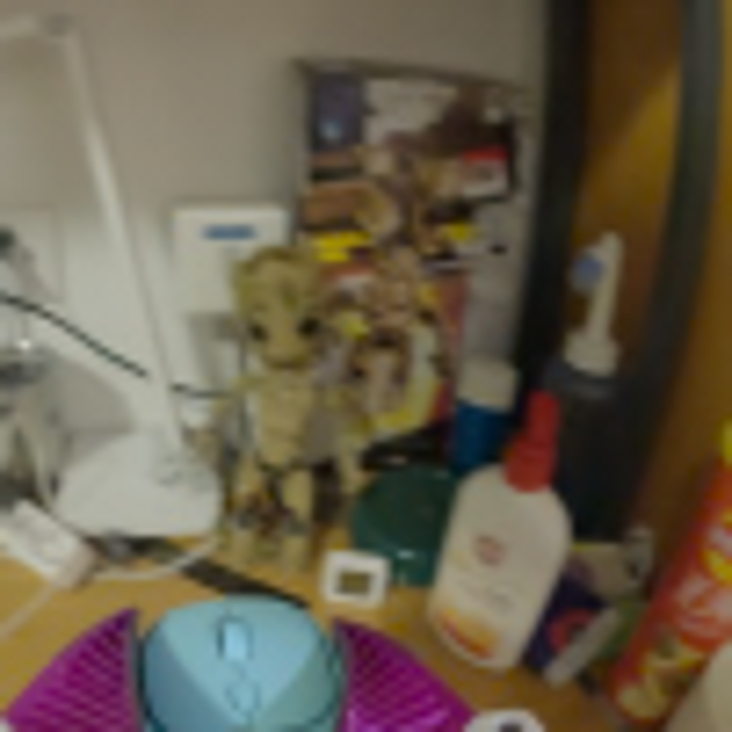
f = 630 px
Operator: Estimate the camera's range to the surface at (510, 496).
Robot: 35.5 centimeters
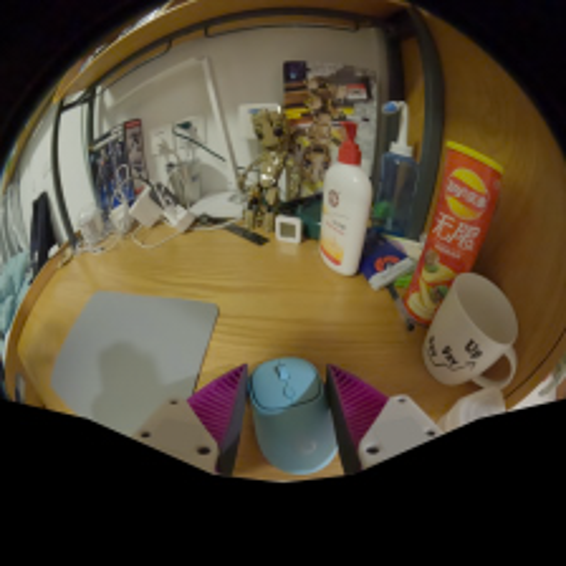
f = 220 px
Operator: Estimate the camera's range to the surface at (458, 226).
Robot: 15.0 centimeters
